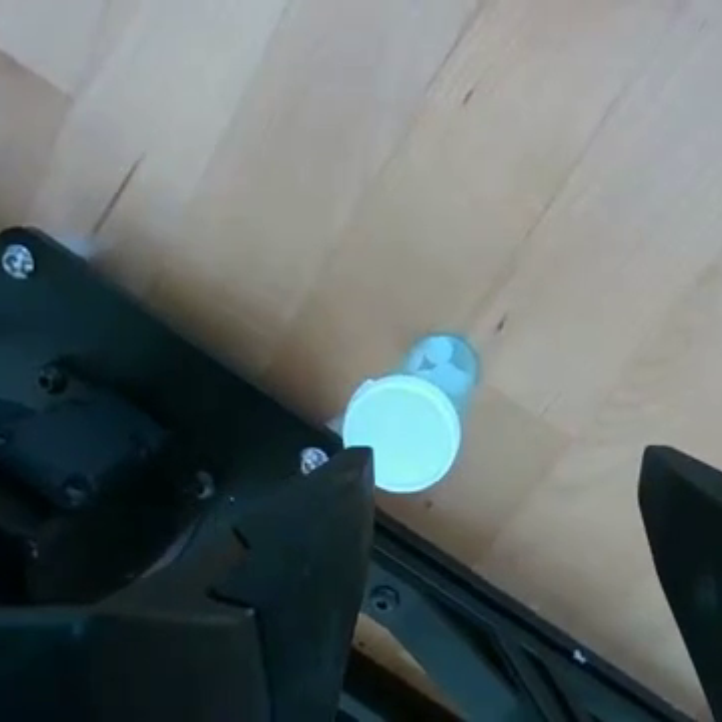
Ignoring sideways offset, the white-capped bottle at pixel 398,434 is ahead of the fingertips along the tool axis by 3.8 cm.
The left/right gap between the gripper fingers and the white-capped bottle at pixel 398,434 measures 2.1 cm to the left.
